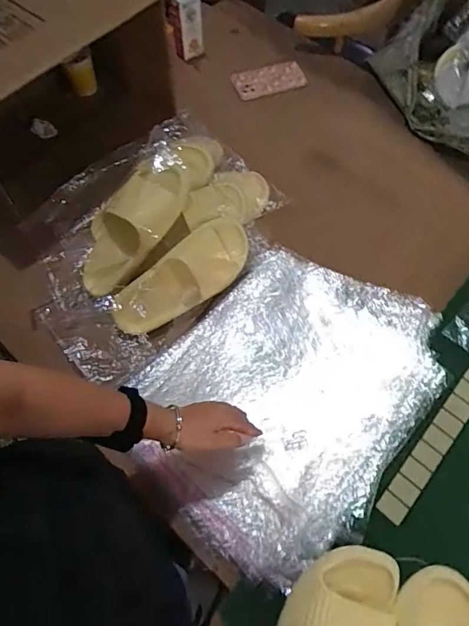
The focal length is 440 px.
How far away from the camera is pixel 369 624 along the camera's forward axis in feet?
1.454

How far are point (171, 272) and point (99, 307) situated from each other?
12.4 centimetres

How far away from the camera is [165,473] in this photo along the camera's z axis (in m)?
0.644

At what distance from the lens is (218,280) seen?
72.3 centimetres

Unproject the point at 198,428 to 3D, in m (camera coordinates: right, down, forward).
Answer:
(-0.046, 0.147, 0.563)

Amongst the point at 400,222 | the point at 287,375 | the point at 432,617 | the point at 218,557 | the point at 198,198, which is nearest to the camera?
the point at 432,617

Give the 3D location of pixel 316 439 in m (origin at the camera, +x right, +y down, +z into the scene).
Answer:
(0.116, 0.180, 0.635)

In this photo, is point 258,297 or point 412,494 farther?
point 258,297

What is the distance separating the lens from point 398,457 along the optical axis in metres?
0.633

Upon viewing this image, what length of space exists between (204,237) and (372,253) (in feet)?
1.201

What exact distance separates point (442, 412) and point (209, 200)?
0.501 meters

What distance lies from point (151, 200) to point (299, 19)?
25.48 inches

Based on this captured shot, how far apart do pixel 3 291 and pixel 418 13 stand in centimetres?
105.1

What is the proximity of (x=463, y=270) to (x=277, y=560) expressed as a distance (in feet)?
1.979

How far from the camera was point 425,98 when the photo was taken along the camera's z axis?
0.919 m

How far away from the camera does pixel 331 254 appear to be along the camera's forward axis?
92.4 centimetres

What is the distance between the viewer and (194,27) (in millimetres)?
929

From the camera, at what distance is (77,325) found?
740 millimetres

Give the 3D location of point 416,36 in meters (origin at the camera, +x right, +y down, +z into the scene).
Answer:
(0.394, -0.596, 0.960)

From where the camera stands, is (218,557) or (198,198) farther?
(198,198)

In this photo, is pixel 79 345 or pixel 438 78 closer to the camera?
pixel 79 345

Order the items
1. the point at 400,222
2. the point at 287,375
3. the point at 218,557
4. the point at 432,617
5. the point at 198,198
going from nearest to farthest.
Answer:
the point at 432,617 → the point at 218,557 → the point at 287,375 → the point at 198,198 → the point at 400,222

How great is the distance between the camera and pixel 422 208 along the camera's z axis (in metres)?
0.854
